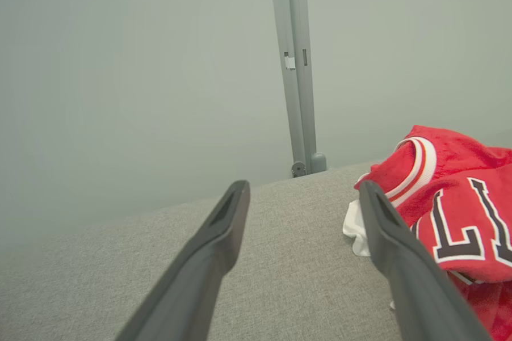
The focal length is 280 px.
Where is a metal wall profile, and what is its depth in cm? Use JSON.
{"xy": [294, 9], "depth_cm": 57.1}
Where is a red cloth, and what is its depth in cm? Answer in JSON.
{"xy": [491, 231], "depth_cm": 15.5}
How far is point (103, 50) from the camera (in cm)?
50.8
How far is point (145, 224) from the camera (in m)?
0.352
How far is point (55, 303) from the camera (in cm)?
24.7
